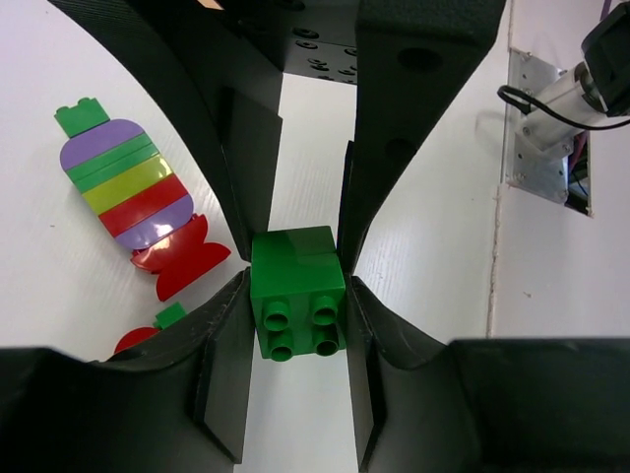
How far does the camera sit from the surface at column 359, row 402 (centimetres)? 10.4 cm
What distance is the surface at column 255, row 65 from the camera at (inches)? 5.0 in
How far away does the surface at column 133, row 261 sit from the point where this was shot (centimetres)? 28.0 cm
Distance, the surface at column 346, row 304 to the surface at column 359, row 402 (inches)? 1.5 in
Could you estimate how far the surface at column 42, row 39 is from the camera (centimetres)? 33.5 cm
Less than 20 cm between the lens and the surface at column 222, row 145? yep
